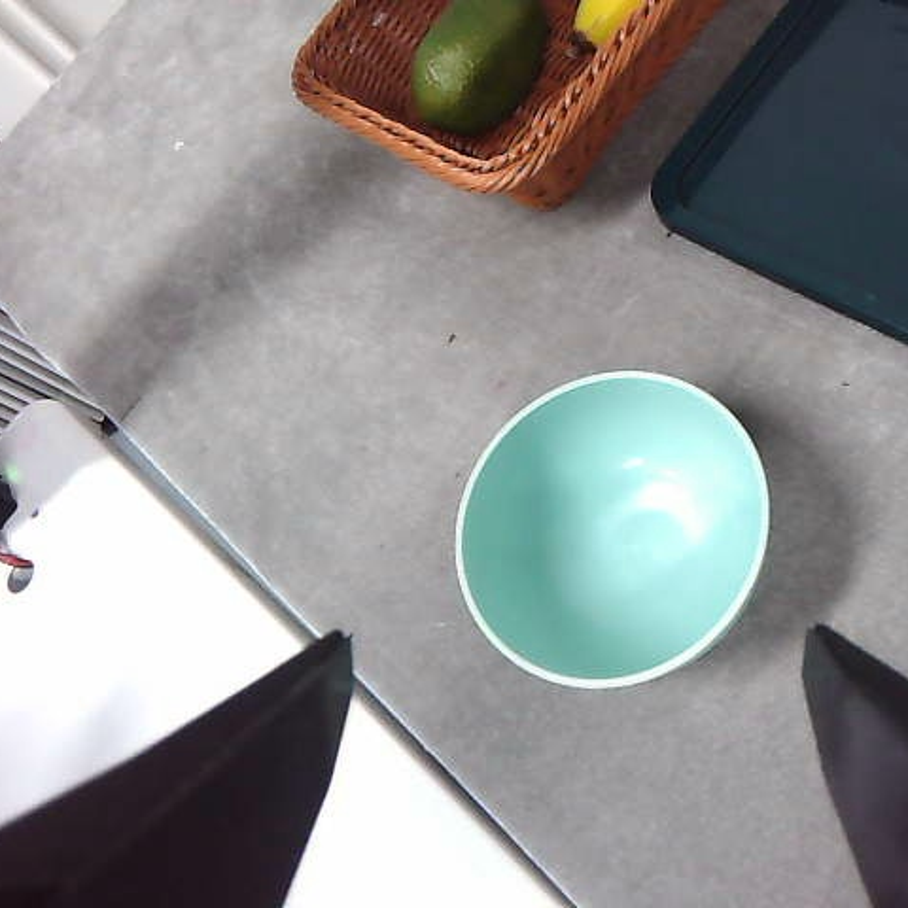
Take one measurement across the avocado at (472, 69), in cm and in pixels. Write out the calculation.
True size ≈ 6.8 cm
Edges: (411, 69), (540, 69)
Size in pixels = 540 − 411 = 129 px
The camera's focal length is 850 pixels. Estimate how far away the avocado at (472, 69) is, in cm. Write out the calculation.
Distance = focal length × true size / size in pixels = 850 × 6.8 / 129 = 44.8 cm
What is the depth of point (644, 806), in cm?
32.1
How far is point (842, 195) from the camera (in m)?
0.39
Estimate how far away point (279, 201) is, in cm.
53.0
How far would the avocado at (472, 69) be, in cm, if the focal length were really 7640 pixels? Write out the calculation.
Distance = focal length × true size / size in pixels = 7640 × 6.8 / 129 = 402.7 cm
